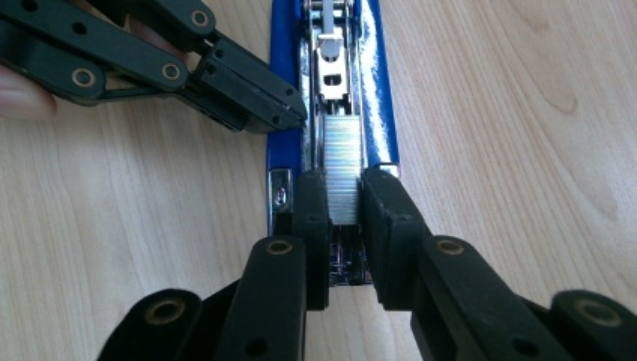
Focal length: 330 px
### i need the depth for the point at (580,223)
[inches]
It's about 6 in away.

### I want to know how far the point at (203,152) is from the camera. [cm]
Roughly 15 cm.

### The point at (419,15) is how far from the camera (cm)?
The point at (419,15) sits about 16 cm away.

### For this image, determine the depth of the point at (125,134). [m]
Its depth is about 0.15 m.

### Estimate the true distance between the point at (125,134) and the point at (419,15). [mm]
They're about 150 mm apart.

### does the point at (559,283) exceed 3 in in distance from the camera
yep

